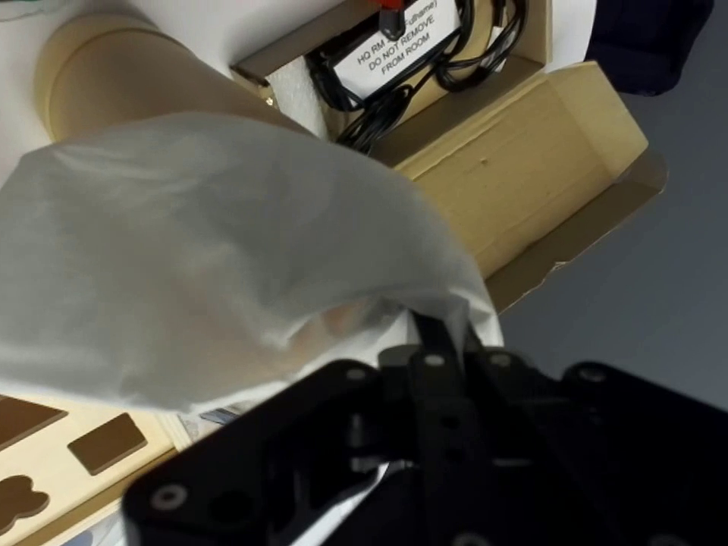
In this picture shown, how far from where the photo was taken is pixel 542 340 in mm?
1411

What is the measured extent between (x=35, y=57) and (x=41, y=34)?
13mm

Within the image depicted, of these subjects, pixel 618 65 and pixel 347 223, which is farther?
pixel 618 65

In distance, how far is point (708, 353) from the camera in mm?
1216

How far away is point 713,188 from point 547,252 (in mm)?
1006

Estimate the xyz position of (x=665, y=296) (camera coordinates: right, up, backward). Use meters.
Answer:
(0.668, -0.053, -1.278)

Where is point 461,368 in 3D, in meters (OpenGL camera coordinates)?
(0.023, -0.022, -0.132)

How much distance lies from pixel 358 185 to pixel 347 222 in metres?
0.013

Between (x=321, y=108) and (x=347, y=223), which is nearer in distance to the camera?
(x=347, y=223)

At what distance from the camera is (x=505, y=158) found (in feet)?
1.568

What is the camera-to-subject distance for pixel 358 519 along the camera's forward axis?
0.085 meters

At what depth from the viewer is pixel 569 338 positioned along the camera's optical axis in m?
1.377

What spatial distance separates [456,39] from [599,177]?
17.6 centimetres

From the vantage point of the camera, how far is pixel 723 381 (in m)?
1.194

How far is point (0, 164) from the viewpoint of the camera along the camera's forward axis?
0.317m

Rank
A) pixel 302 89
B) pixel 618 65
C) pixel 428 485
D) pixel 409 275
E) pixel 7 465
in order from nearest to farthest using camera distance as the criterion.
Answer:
pixel 428 485, pixel 409 275, pixel 7 465, pixel 302 89, pixel 618 65

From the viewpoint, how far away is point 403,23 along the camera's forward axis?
379mm

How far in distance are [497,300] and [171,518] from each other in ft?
1.292

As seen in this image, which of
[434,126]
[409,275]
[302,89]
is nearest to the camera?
[409,275]

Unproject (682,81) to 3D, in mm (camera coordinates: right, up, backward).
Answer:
(726, 438, -1317)

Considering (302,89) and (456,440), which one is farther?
(302,89)

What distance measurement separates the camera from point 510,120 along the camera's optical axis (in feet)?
1.580
